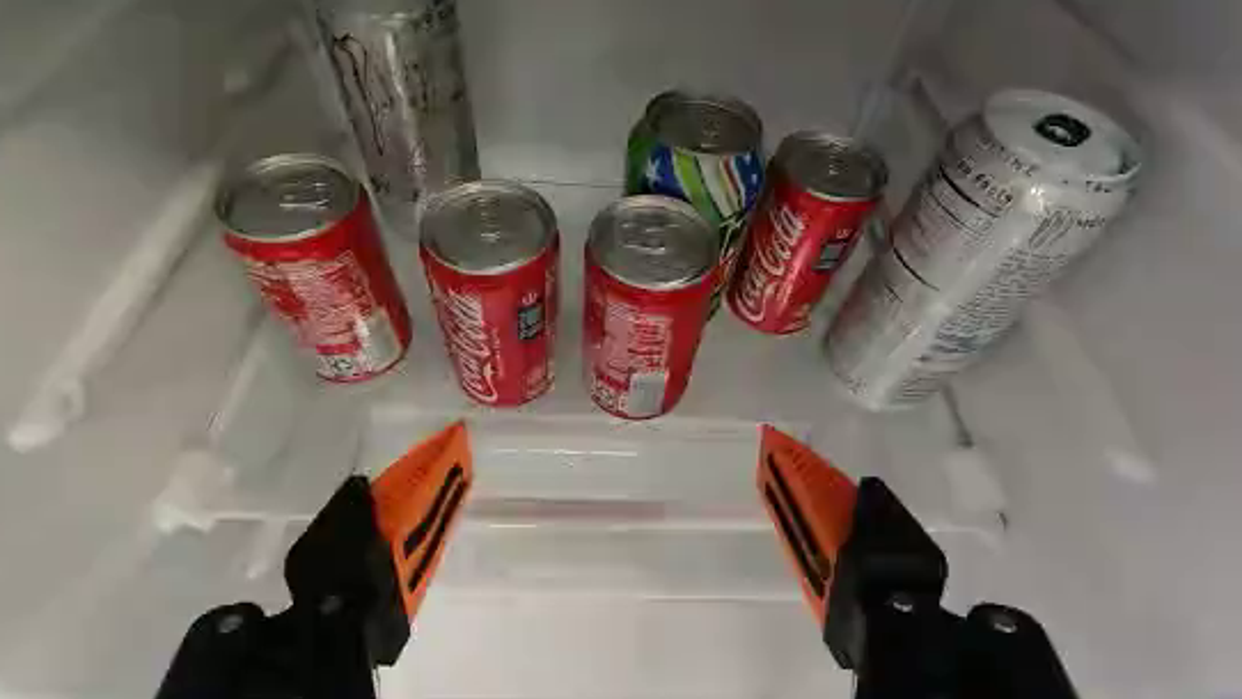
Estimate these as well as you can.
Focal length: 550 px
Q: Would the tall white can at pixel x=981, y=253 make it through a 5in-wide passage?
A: yes
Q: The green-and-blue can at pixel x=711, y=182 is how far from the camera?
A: 9.6in
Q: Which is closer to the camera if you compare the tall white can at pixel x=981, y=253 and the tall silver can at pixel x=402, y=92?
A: the tall white can
